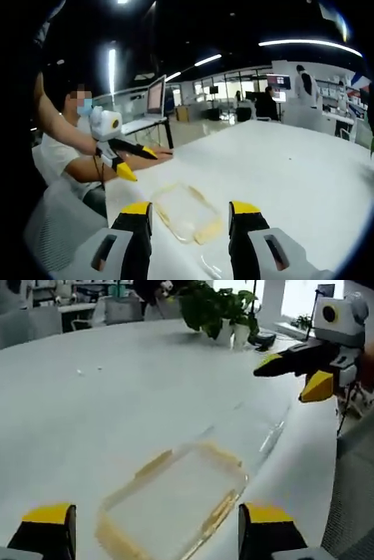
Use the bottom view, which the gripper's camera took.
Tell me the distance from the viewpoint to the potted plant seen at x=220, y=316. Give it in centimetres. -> It's 78.9 centimetres away.
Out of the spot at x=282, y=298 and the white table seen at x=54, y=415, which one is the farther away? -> The spot at x=282, y=298, it's more distant.
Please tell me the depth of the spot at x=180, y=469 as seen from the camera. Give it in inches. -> Around 11.0 inches.
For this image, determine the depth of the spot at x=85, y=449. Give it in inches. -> Its depth is about 11.1 inches.
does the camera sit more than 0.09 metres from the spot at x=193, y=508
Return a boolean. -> true
